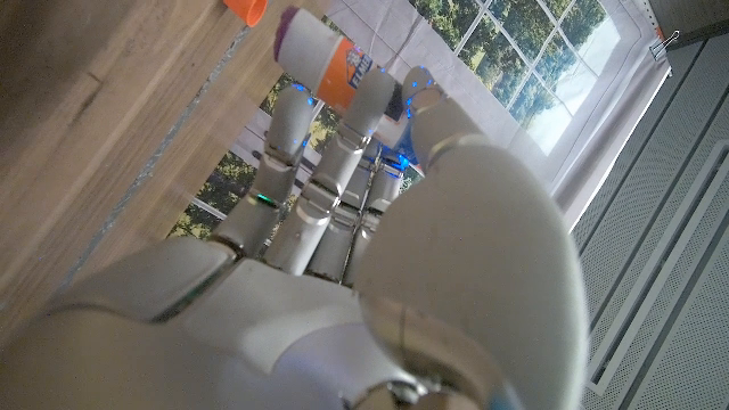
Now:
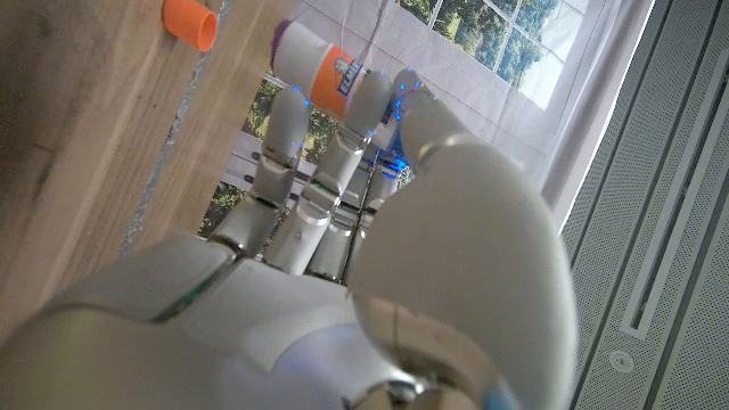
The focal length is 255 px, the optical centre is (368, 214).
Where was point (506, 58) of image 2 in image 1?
[520, 99]
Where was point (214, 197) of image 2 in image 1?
[219, 164]
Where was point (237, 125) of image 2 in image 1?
[256, 102]
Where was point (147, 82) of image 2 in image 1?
[192, 41]
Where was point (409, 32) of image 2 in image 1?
[435, 53]
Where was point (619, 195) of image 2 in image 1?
[602, 253]
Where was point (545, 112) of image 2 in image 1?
[547, 157]
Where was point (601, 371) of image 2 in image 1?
out of view
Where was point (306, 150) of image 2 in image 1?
[317, 141]
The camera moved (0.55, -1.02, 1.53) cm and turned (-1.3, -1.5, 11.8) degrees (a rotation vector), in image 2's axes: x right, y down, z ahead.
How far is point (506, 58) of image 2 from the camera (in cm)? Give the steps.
In image 1: (520, 99)
Lens distortion: small, but non-square pixels can throw off triangulation
Depth by eye ≈ 63.8 cm
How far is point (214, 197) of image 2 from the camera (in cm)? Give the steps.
In image 1: (219, 164)
Lens distortion: small
Without the rotation = (219, 164) rotated by (1.3, 1.5, -11.8) degrees = (220, 189)
Shift in y = 189 - 197 = -8 px, too small to triangulate
Depth by eye ≈ 49.2 cm
